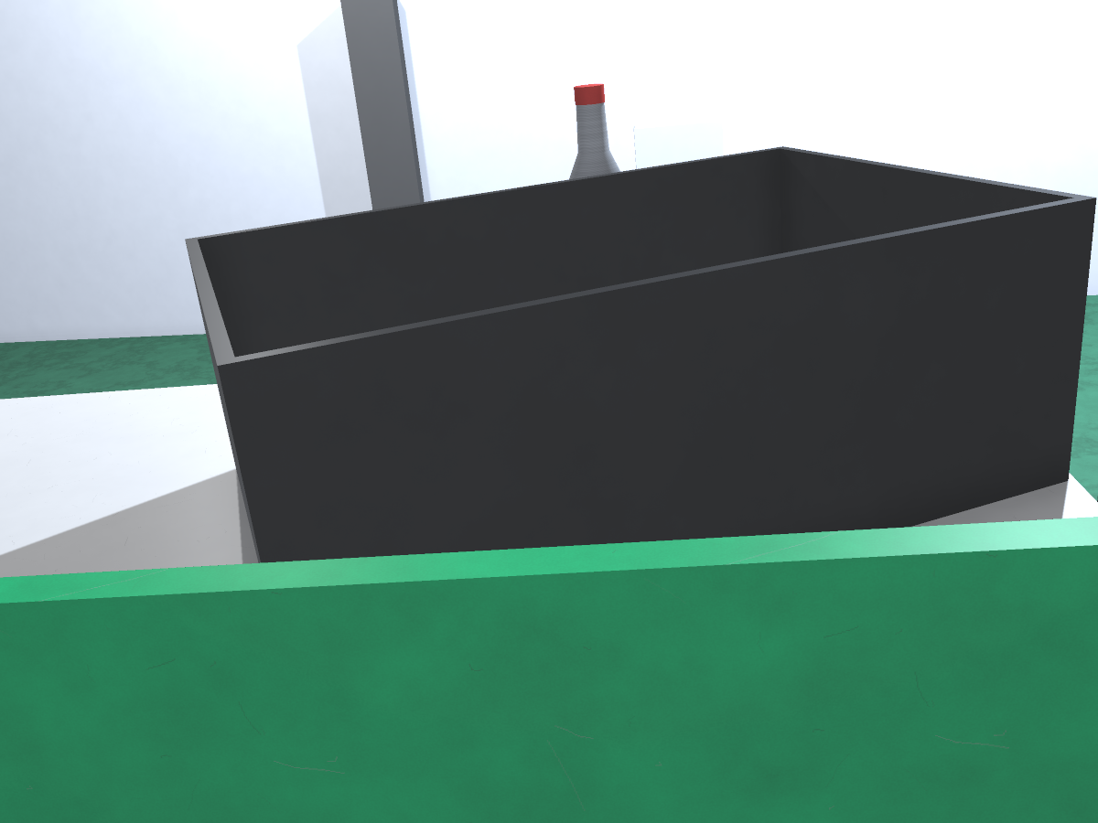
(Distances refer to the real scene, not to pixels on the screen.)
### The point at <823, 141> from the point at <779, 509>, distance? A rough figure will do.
264 cm

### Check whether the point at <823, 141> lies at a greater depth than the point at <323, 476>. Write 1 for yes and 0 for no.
1

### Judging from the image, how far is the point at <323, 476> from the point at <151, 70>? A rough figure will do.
321 cm

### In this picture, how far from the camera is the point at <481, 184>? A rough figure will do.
333 cm

